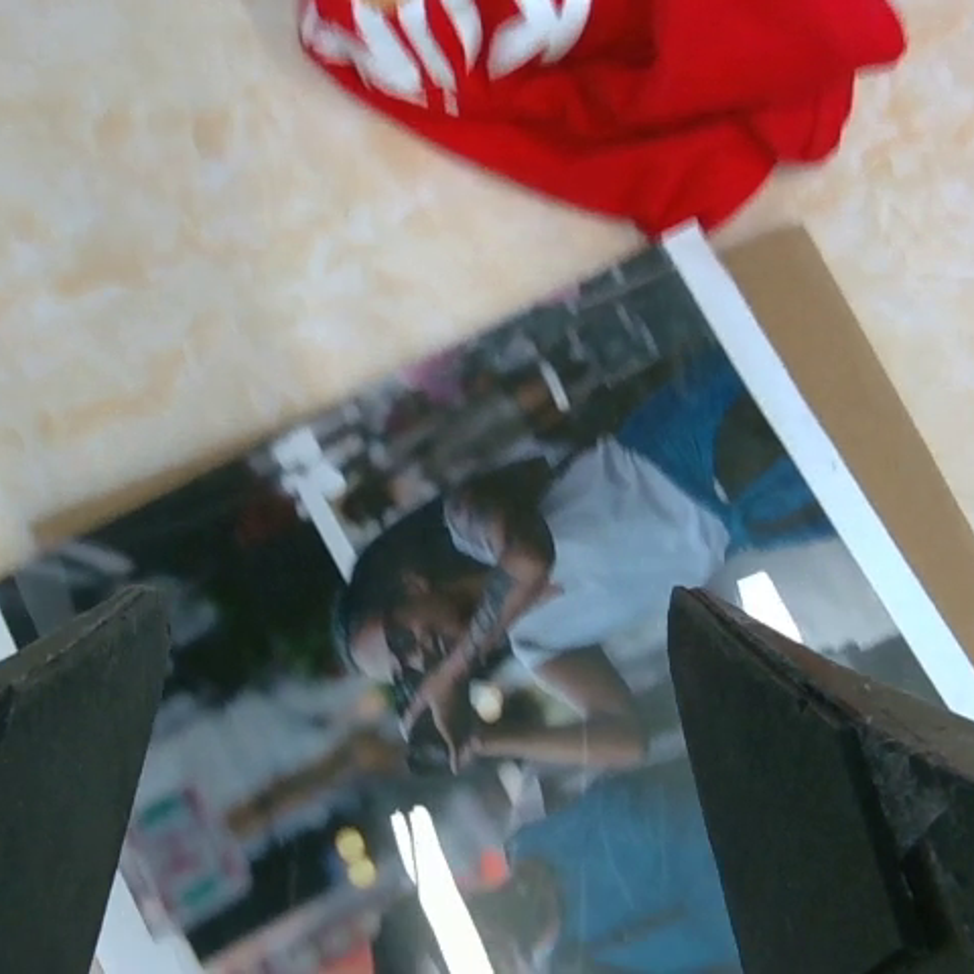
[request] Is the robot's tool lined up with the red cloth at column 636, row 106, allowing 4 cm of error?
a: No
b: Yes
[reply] a: No
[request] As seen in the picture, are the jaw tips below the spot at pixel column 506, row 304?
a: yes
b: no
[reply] a: yes
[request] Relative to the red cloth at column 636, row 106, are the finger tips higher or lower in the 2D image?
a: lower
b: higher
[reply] a: lower
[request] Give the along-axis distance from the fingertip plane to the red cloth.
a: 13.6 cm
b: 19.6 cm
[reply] b: 19.6 cm
